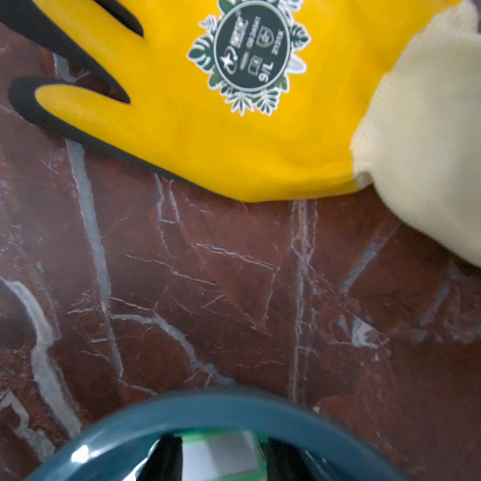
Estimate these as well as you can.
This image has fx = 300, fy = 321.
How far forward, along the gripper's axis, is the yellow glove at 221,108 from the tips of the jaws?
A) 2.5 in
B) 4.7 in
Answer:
A) 2.5 in
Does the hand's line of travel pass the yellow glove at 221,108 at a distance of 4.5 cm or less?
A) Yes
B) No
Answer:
B) No
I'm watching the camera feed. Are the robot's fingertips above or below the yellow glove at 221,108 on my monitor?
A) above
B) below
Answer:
B) below
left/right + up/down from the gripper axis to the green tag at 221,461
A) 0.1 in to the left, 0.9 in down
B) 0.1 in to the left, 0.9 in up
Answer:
A) 0.1 in to the left, 0.9 in down
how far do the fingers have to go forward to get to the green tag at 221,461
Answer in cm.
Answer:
1.1 cm
